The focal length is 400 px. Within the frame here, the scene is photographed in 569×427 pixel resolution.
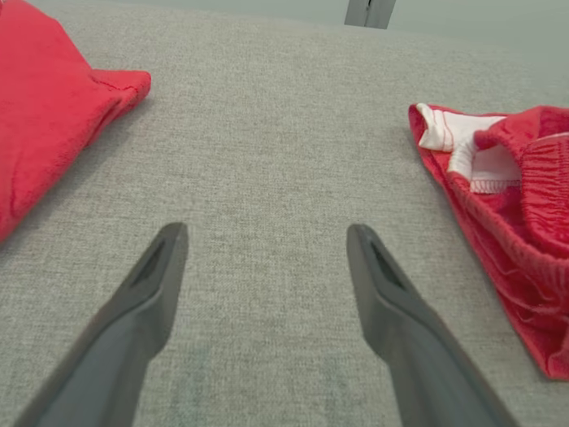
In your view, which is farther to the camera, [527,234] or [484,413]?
[527,234]

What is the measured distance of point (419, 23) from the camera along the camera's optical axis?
0.664 m

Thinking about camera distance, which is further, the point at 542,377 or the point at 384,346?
the point at 542,377

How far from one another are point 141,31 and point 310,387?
0.277m

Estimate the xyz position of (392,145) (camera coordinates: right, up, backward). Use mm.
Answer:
(62, 39, -229)

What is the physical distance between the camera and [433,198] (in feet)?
0.670

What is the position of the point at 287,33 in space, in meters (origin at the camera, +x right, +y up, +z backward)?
(0.003, 0.149, -0.325)

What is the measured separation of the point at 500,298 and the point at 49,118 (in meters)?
0.206

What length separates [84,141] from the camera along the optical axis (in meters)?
0.171

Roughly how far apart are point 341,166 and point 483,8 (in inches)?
24.18

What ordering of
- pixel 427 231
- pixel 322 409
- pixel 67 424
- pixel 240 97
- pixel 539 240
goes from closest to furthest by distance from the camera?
1. pixel 67 424
2. pixel 322 409
3. pixel 539 240
4. pixel 427 231
5. pixel 240 97

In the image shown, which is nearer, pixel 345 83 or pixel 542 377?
pixel 542 377

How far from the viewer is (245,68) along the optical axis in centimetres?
26.8

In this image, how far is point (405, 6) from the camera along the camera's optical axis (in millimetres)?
645

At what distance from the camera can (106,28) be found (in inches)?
11.36

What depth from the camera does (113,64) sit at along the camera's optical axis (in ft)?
0.814

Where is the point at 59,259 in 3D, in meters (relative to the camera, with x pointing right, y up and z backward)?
(-0.088, -0.018, -0.149)

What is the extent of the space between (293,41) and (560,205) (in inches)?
8.82

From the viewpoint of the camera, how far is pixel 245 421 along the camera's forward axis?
12.6 cm

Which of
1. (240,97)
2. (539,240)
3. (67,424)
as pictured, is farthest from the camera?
(240,97)

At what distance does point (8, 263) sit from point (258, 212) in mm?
104

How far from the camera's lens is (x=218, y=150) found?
20.4 centimetres
